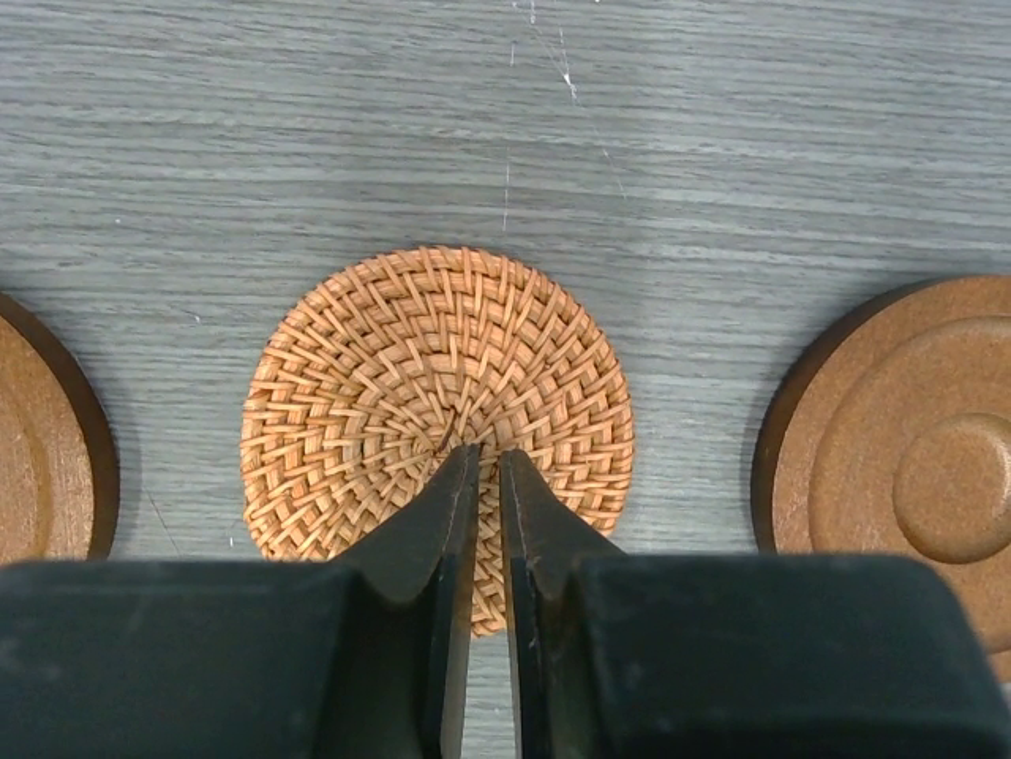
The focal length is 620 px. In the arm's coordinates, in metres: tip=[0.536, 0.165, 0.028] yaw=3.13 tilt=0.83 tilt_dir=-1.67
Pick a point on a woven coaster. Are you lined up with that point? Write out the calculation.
Woven coaster: at (427, 351)
Spot straight below the gripper: (487, 458)
Gap right in the picture ≈ -0.014 m
Gap up in the picture ≈ 0.027 m
Picture right, in the arm's axes = (cos(yaw), sin(yaw)) = (cos(3.13), sin(3.13)) = (-1.000, 0.012)
Picture up, in the arm's axes = (-sin(yaw), cos(yaw)) = (-0.012, -1.000)
Move = gap right · picture right + gap up · picture up = -0.014 · (-1.000, 0.012) + 0.027 · (-0.012, -1.000) = (0.014, -0.027) m
New position = tip + move = (0.536, 0.165) + (0.014, -0.027) = (0.550, 0.138) m
Distance to move = √(0.014² + (-0.027)²) = 0.030 m
Lined up (within 0.02 m)? 0.030 ≥ 0.02, so no
